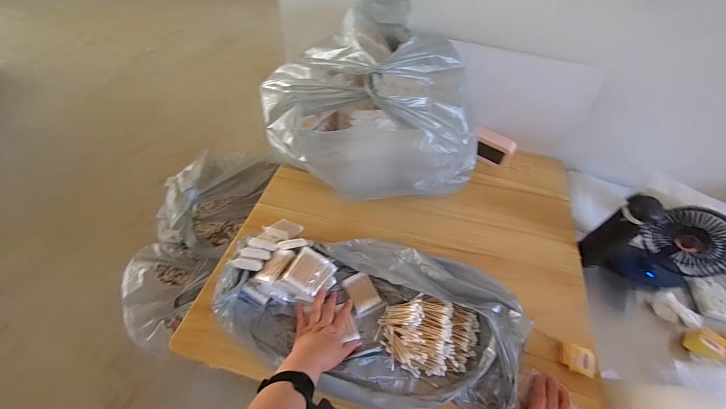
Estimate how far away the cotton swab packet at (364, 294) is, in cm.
62.1
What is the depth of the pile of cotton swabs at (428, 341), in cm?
56.7
